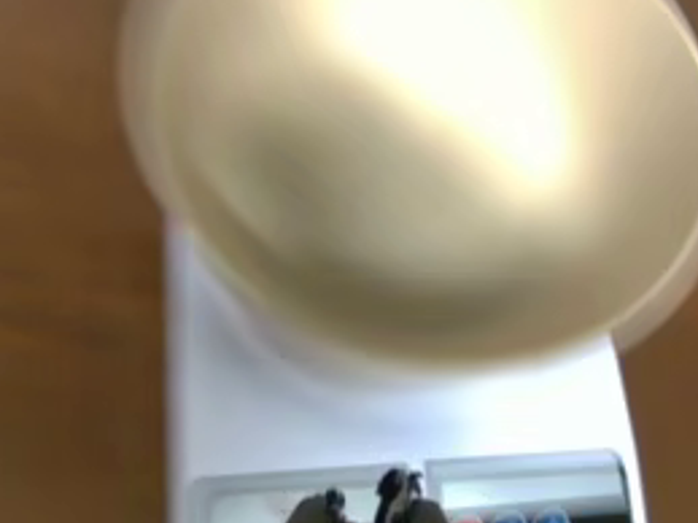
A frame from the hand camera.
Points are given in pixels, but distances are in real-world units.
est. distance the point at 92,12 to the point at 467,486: 23cm.
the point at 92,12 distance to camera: 35cm.
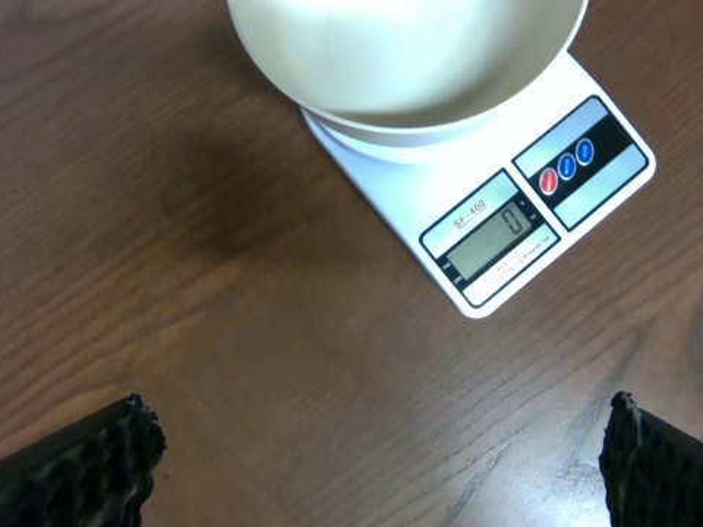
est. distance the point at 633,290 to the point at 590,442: 10cm.
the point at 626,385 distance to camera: 27cm.
